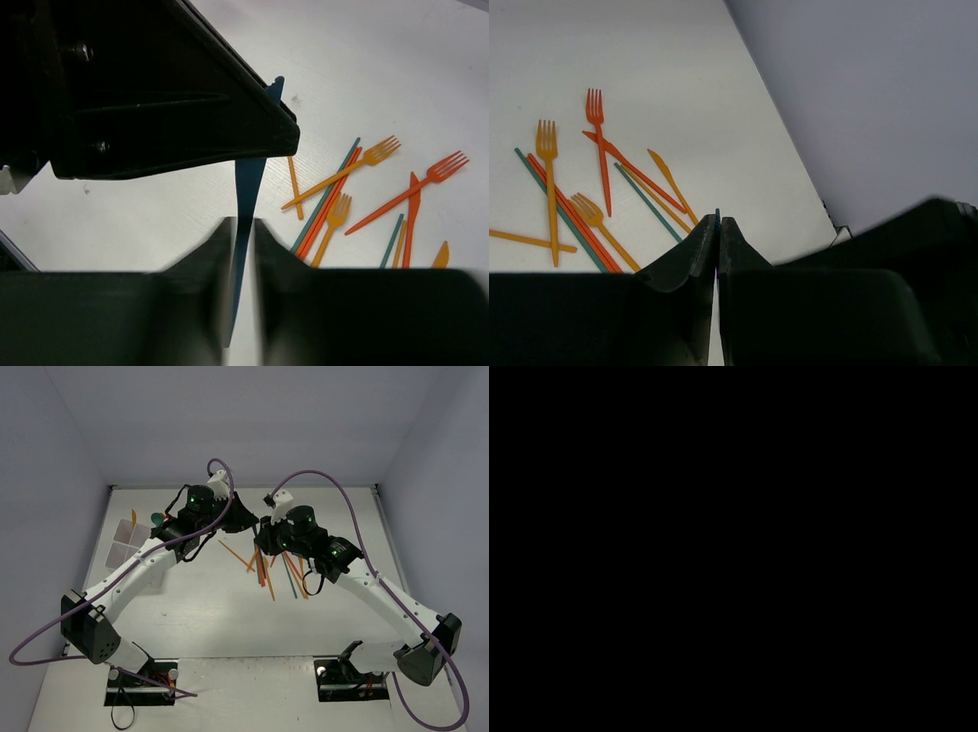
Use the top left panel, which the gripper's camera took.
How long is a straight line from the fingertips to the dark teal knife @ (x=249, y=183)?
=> From the end effector fingertips to the dark teal knife @ (x=249, y=183) it is 0.02 m.
